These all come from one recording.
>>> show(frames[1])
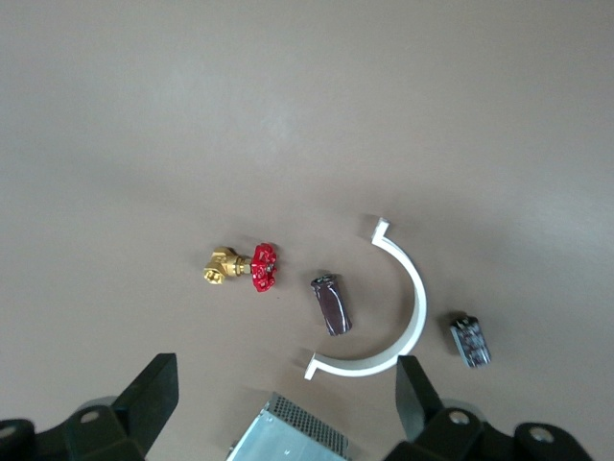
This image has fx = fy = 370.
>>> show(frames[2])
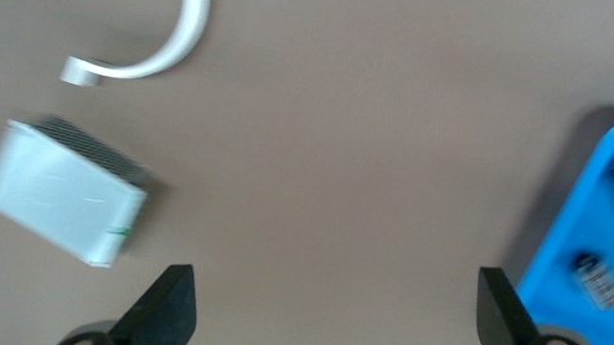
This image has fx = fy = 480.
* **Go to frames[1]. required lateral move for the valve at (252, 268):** left
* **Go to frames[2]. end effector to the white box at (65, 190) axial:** 28 cm
